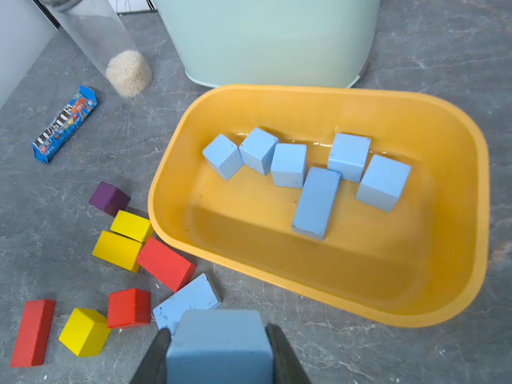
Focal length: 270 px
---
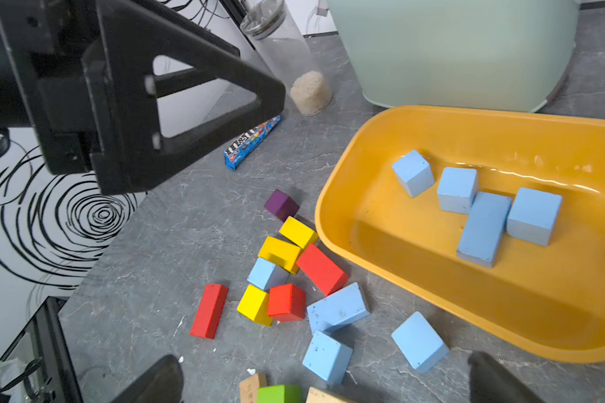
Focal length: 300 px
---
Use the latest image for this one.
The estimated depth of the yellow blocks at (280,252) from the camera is 36.3 centimeters.
